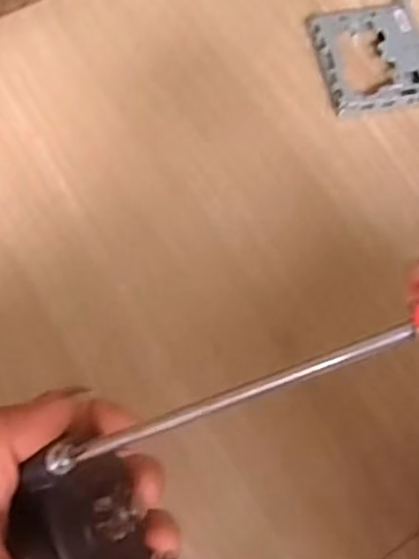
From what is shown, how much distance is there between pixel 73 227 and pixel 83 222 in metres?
0.013

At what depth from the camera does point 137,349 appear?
0.758 m

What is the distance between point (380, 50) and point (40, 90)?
0.425m

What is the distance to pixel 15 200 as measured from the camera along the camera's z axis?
2.642 ft

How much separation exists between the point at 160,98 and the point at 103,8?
155mm

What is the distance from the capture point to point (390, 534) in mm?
693

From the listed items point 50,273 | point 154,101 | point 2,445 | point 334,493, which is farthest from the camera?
point 154,101

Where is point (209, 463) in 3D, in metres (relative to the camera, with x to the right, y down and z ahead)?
(0.001, 0.189, 0.699)

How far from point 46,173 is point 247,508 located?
442 mm

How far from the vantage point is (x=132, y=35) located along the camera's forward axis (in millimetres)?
892

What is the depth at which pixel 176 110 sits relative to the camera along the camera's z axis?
85.4cm

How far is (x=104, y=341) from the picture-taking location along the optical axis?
2.488 ft

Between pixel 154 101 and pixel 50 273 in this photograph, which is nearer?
pixel 50 273

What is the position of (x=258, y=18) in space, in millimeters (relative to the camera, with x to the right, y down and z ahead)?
(65, -336, 897)

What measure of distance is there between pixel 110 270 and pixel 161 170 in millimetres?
139

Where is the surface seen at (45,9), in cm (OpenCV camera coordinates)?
(-21.0, -34.6, 91.0)

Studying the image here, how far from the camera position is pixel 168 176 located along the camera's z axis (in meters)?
0.826

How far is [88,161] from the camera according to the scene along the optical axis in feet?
2.717

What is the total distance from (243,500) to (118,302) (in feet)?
0.831

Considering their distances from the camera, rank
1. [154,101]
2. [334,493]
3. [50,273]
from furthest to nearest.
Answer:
[154,101], [50,273], [334,493]

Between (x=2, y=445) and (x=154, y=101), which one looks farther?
(x=154, y=101)

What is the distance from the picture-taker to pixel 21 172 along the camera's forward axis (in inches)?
32.24

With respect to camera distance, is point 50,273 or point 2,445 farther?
point 50,273
